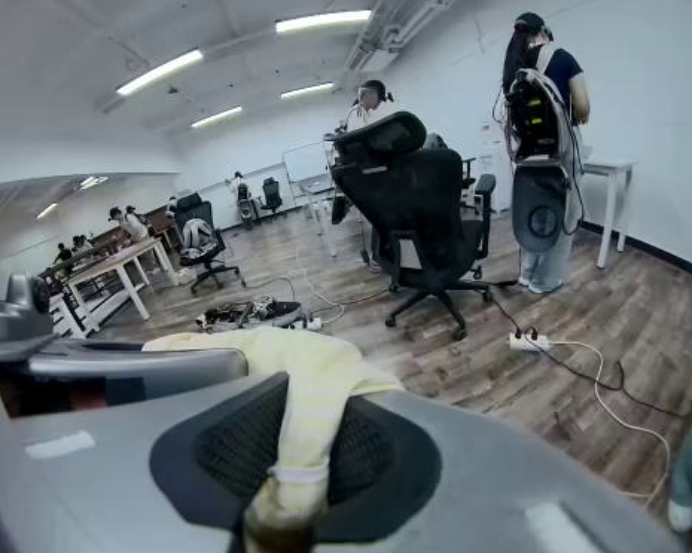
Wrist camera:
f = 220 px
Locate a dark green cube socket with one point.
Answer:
I'd need a view that shows the dark green cube socket, and this one doesn't.
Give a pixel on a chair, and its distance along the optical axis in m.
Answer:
(424,204), 0.8 meters
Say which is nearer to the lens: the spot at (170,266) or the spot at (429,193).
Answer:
The spot at (429,193).
